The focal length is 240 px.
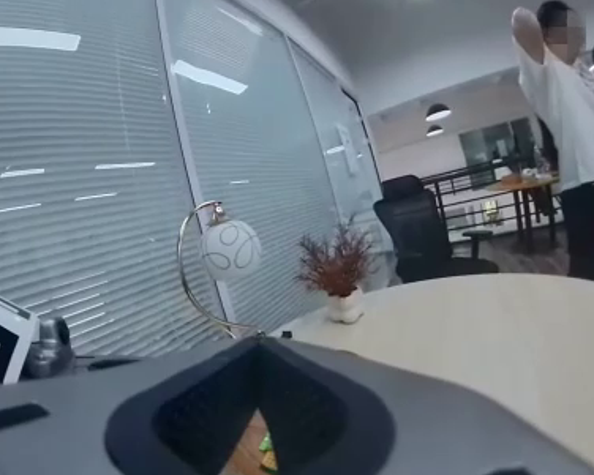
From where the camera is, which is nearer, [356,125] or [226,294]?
[226,294]

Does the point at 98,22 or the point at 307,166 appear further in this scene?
the point at 307,166

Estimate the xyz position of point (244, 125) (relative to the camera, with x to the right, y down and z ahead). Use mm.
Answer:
(-210, -462, 897)

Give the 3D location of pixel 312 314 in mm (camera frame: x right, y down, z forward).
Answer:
(51, 249, 760)

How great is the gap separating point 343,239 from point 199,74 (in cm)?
77.0

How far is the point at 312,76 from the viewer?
170.6cm

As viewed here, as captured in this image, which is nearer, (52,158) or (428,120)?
(52,158)

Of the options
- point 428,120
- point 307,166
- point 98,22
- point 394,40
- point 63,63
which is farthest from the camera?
point 428,120

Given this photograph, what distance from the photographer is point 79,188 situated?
39.9cm

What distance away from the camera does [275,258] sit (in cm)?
95.9

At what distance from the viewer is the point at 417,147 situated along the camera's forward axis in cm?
332.3

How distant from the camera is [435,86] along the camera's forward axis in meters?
2.544

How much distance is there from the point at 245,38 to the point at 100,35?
0.817 meters

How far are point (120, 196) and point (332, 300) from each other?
0.623 metres

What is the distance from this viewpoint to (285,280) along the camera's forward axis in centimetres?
99.6

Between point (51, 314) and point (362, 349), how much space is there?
2.213 feet

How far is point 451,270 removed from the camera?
1.494 m

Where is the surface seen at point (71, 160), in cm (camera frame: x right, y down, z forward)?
(-50.7, -17.0, 38.2)

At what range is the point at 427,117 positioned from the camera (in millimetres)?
3038

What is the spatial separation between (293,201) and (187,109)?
630 mm

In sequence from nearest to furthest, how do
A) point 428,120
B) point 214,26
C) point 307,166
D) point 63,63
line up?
point 63,63 → point 214,26 → point 307,166 → point 428,120

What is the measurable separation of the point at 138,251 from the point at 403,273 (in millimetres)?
1597

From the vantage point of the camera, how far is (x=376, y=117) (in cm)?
322.4
